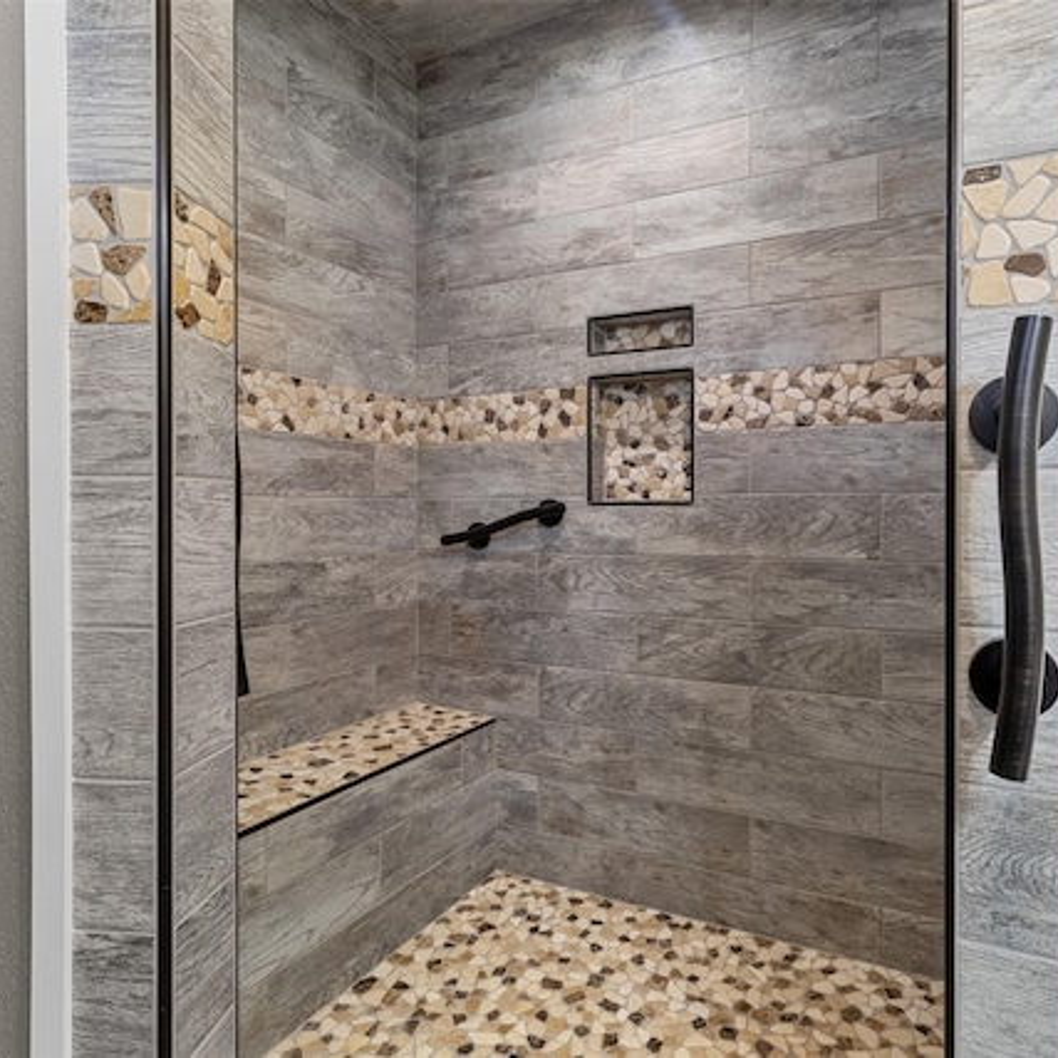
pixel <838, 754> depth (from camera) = 1.98 metres
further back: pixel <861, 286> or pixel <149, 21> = pixel <861, 286>
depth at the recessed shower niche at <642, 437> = 2.26 metres
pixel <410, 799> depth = 2.08 metres
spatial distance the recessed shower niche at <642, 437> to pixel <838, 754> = 0.94 metres
